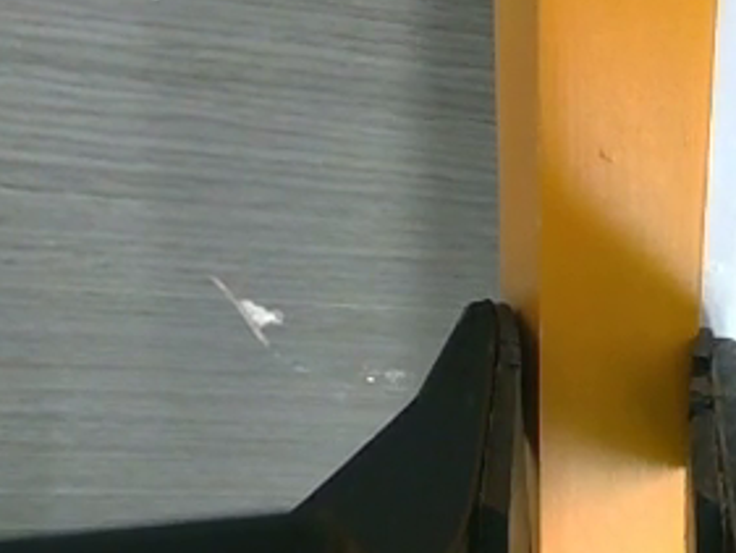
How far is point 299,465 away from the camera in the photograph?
317mm

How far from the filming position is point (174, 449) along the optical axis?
0.311 metres

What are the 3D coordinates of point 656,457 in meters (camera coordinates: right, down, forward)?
(0.034, 0.022, 0.133)

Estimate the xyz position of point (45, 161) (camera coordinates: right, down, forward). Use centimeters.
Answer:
(-6.4, -2.4, 25.6)

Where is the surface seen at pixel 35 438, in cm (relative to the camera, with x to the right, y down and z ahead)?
(-7.8, 3.9, 30.7)

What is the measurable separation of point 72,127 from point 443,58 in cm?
7.7

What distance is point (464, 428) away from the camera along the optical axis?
0.343 feet

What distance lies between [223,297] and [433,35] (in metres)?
0.083

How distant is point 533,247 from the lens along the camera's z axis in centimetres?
13.1

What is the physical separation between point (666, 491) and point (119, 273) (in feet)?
0.554

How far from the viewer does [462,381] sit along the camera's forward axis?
119 mm

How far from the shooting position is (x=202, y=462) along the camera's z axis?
315 mm

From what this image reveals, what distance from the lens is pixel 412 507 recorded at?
0.289 feet

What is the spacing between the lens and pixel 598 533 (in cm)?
13.4

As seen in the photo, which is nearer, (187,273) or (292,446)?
(187,273)

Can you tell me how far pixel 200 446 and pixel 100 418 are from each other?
0.025 meters

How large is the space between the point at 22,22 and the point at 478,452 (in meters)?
0.169

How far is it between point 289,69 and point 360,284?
60 mm

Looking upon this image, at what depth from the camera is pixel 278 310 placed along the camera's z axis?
283mm
